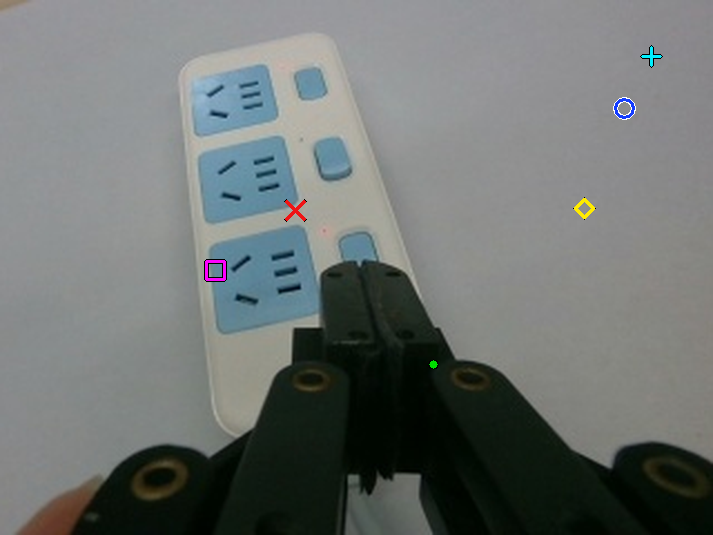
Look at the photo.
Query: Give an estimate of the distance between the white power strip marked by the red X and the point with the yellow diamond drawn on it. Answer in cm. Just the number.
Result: 12.0
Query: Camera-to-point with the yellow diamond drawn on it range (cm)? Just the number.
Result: 20.5
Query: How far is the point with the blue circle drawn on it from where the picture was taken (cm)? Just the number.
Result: 23.0
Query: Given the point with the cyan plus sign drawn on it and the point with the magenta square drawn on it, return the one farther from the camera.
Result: point with the cyan plus sign drawn on it
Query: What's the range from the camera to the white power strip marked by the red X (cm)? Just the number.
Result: 17.2
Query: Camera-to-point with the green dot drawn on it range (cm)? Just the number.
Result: 8.0
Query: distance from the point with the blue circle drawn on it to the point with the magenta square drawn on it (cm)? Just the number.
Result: 19.9
